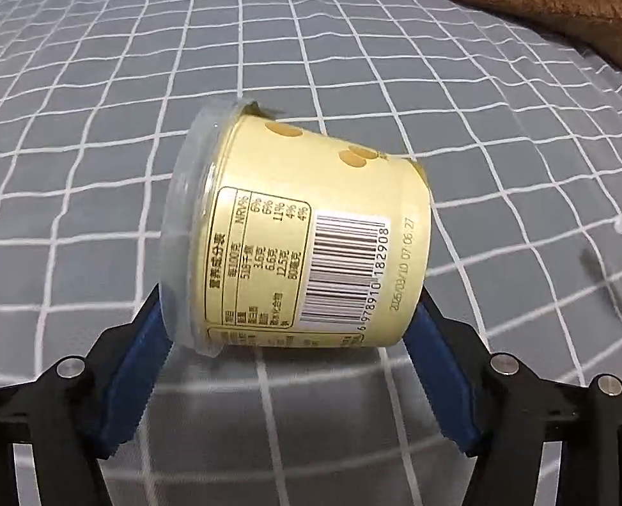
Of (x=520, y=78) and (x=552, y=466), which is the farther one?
(x=520, y=78)

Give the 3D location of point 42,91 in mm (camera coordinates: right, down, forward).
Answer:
(-207, -117, 232)

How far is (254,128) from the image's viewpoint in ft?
0.346

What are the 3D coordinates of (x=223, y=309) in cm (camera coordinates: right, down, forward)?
(-2.2, 1.5, 9.9)

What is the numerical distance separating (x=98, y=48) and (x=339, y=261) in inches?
12.09

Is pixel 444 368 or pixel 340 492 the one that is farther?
pixel 340 492

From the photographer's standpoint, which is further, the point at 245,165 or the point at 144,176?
the point at 144,176

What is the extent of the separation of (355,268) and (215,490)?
10.2 centimetres

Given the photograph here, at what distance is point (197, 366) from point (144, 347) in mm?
65

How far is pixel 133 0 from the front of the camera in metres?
0.325

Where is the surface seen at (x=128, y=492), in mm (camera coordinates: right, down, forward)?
(-67, 97, 121)

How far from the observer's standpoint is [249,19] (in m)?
0.306

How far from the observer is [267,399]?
14.7 cm

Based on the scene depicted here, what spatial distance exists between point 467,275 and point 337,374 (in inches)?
3.14

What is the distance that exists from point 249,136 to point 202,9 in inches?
11.91

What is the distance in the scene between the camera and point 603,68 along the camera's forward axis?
1.076ft

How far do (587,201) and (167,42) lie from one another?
1.127 ft

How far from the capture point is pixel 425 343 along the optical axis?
9.8cm

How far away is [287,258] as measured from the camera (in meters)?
0.098

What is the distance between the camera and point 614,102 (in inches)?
11.43

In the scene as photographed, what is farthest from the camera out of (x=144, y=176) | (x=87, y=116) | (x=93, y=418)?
(x=87, y=116)

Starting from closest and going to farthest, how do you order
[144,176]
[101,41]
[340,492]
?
[340,492] → [144,176] → [101,41]

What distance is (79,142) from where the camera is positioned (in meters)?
0.208
